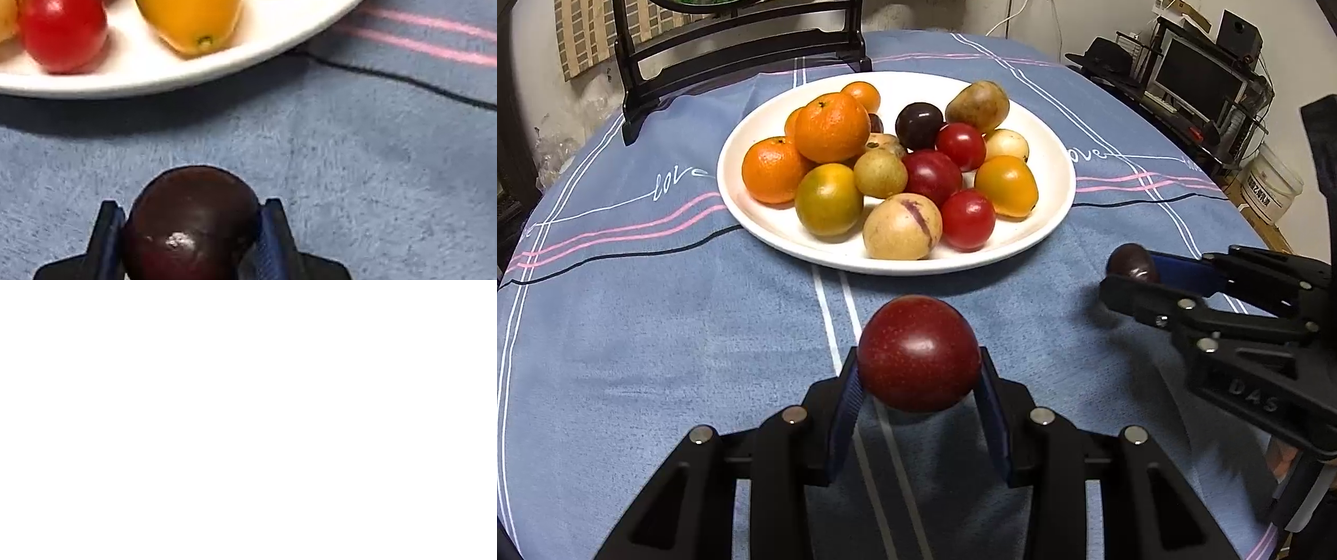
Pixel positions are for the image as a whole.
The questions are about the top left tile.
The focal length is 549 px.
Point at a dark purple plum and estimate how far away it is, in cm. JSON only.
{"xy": [191, 237], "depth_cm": 10.6}
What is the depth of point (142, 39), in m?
0.198
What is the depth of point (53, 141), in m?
0.179
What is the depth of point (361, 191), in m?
0.160
